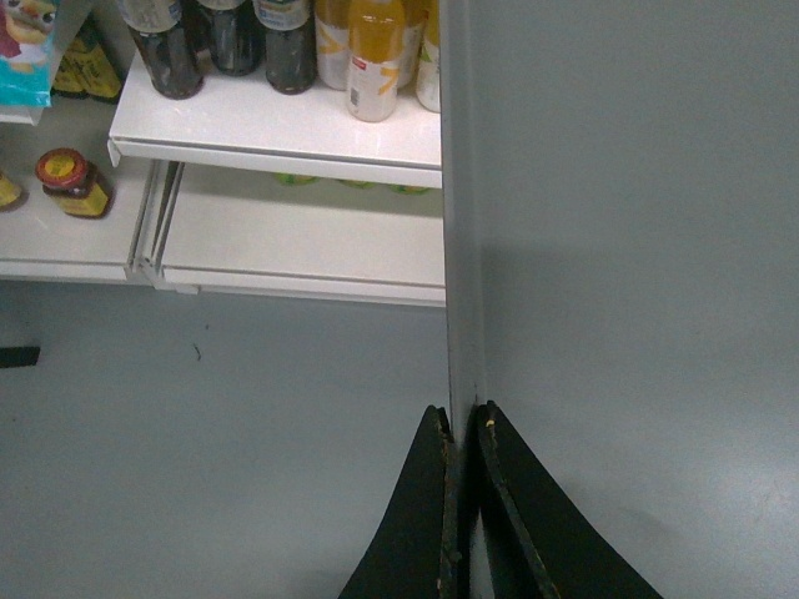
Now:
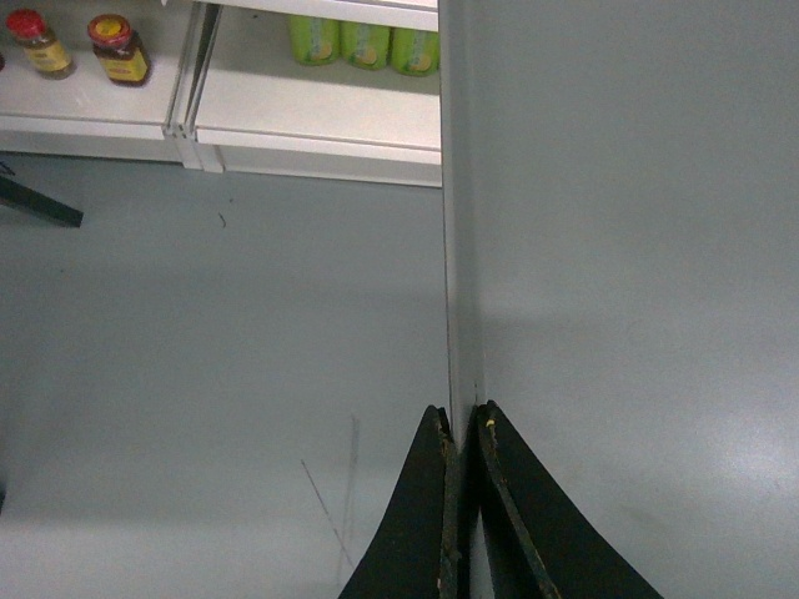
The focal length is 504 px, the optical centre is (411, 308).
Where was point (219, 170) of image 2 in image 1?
[193, 291]
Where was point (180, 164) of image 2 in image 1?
[150, 287]
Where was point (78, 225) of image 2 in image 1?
[33, 362]
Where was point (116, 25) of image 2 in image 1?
[69, 163]
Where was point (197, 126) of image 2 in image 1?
[164, 265]
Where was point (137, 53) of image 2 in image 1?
[96, 188]
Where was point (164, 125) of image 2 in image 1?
[126, 264]
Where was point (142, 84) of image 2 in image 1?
[103, 216]
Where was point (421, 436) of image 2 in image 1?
on the gripper
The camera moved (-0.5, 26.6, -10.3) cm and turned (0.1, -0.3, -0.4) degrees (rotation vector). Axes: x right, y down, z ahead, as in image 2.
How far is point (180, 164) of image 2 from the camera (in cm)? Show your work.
In image 1: (150, 287)
Lens distortion: small
Without the rotation = (150, 287) rotated by (-0.1, 0.3, 0.4) degrees = (154, 286)
Shift in y = 286 - 164 = 122 px
Pixels from centre = 286 - 308 = -22 px
Depth = (focal length * move down - pixels from centre * move ahead) / shift = (504 * 26.6 - (-22) * (-10.3)) / 122 = (13406.4 - 226.6) / 122 = 13179.8 / 122 = 108.0 cm
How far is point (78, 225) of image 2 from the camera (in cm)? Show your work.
In image 1: (33, 362)
Lens distortion: small
Without the rotation = (33, 362) rotated by (-0.1, 0.3, 0.4) degrees = (37, 360)
Shift in y = 360 - 225 = 135 px
Pixels from centre = 360 - 308 = 52 px
Depth = (focal length * move down - pixels from centre * move ahead) / shift = (504 * 26.6 - 52 * (-10.3)) / 135 = (13406.4 - (-535.6)) / 135 = 13942 / 135 = 103.3 cm
